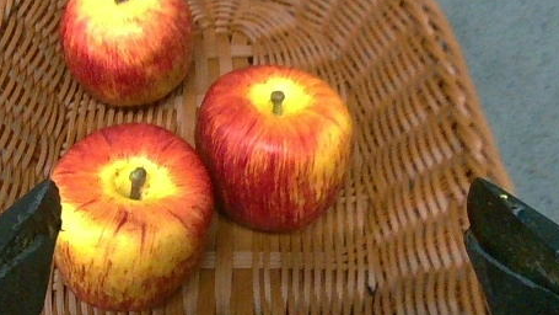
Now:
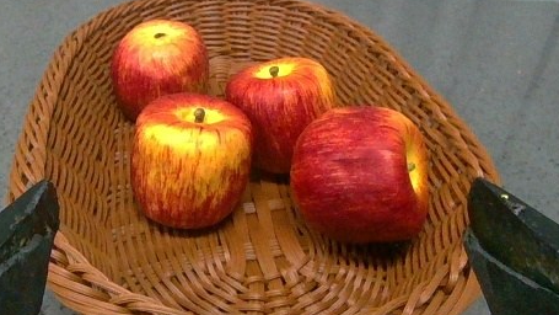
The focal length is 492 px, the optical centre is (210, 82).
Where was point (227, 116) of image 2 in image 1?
[176, 187]
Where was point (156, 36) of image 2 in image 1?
[117, 0]
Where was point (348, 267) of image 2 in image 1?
out of view
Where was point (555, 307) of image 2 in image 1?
on the gripper
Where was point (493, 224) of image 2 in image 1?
on the gripper
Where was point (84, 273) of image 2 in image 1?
out of view
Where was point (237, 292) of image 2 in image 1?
out of view
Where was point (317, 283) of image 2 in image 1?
out of view
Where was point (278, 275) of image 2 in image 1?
out of view
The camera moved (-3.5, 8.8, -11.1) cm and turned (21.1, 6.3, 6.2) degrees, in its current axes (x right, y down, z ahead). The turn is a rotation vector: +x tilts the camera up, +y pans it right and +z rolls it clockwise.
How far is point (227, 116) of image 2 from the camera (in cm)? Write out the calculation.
In image 1: (176, 187)
Lens distortion: small
Corrected for the turn = (176, 187) rotated by (-21.1, -6.3, -6.2) degrees = (135, 414)
Parallax in y = 414 - 116 = 298 px
Pixels from centre = 414 - 82 = 332 px
Depth = (focal length × move down - pixels from centre × move ahead) / parallax = (492 × 8.8 - 332 × (-11.1)) / 298 = (4329.6 - (-3685.2)) / 298 = 8014.8 / 298 = 26.9 cm
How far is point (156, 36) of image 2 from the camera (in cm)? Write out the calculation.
In image 1: (117, 0)
Lens distortion: small
Corrected for the turn = (117, 0) rotated by (-21.1, -6.3, -6.2) degrees = (59, 198)
Parallax in y = 198 - 36 = 162 px
Pixels from centre = 198 - 82 = 116 px
Depth = (focal length × move down - pixels from centre × move ahead) / parallax = (492 × 8.8 - 116 × (-11.1)) / 162 = (4329.6 - (-1287.6)) / 162 = 5617.2 / 162 = 34.7 cm
